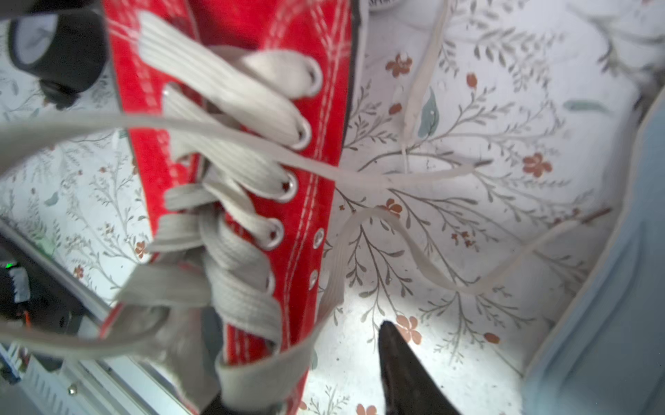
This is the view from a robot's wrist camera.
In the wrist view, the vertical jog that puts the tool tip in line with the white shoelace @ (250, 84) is 0.087 m up.
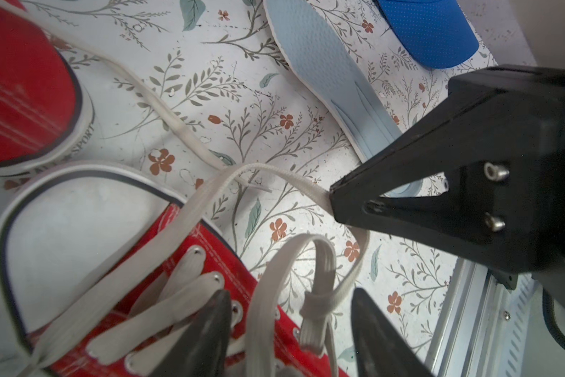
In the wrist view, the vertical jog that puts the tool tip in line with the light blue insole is 0.081 m up.
